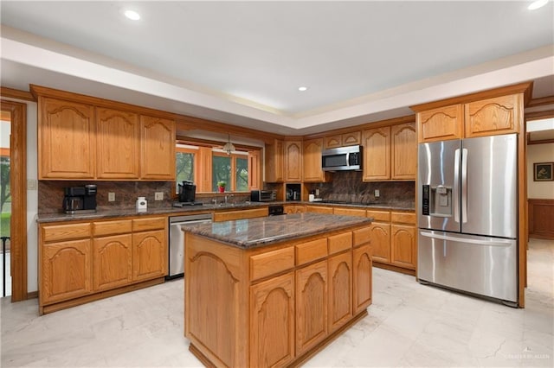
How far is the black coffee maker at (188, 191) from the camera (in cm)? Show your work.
Edges: (186, 180), (186, 202)
Real size ≈ 33.4 cm
Size in the image = 202 - 180 = 22 px
Focal length ≈ 270 px
Depth = focal length · real size / size in the image = 270 · 33.4 / 22 = 409.9 cm
